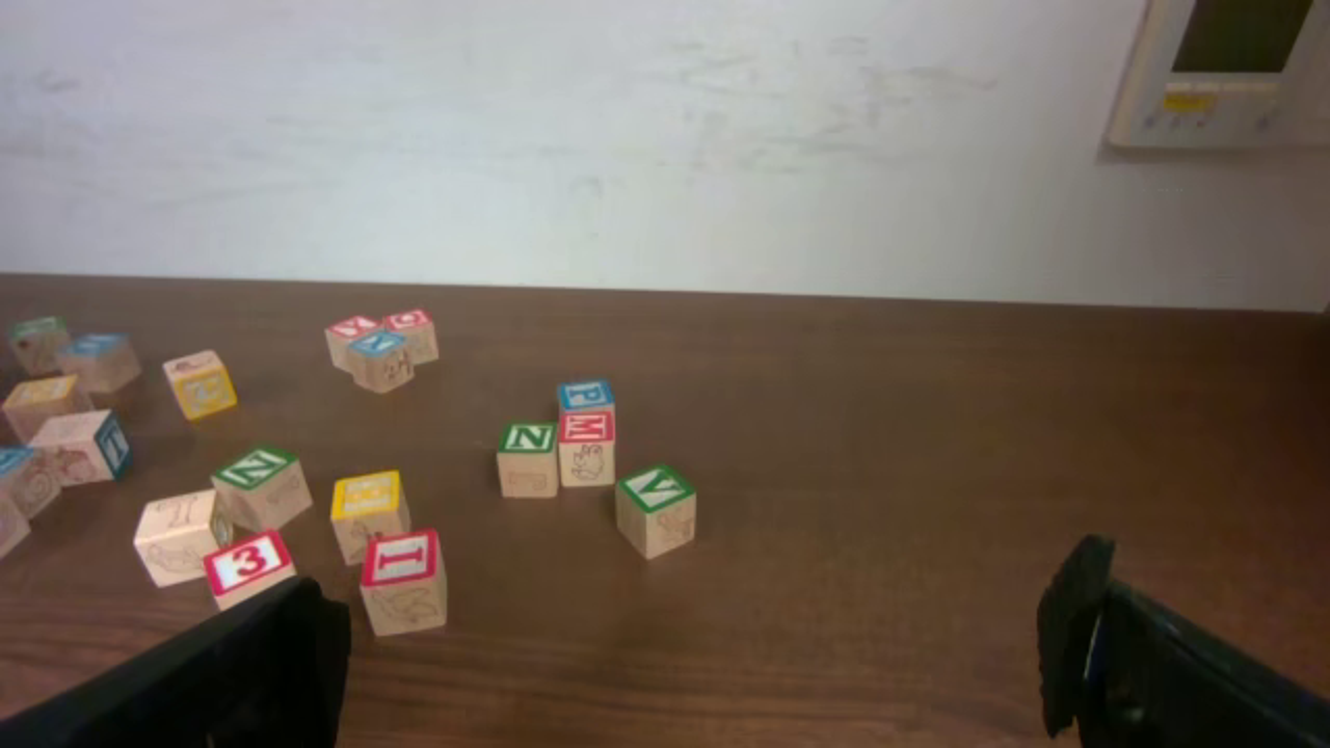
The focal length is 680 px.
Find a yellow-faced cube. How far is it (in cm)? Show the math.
Location: (196, 372)
Edge pixels: (190, 355), (212, 411)
Span in pixels = sqrt((212 - 190)^2 + (411 - 355)^2) = 60 px
Actual span ≈ 3.9 cm
Distance = focal length * actual span / span in pixels = 680 * 3.9 / 60 = 44.2 cm
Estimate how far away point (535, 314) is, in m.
0.577
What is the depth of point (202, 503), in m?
0.318
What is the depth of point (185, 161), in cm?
58.6
